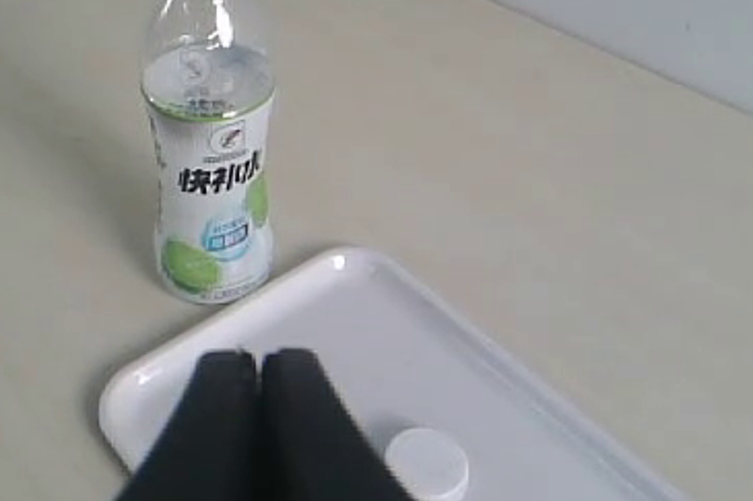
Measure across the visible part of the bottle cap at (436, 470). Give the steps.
True size ≈ 4.1 cm
Edges: (398, 432), (462, 496)
Size in the image = √((462 - 398)² + (496 - 432)²) = 91 px
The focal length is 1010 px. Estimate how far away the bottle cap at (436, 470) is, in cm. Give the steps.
Distance from the camera = focal length × true size / size in the image = 1010 × 4.1 / 91 = 45.5 cm
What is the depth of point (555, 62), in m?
0.740
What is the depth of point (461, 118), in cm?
69.3
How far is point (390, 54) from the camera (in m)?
0.752
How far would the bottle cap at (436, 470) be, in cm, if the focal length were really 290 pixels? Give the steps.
Distance from the camera = focal length × true size / size in the image = 290 × 4.1 / 91 = 13.1 cm
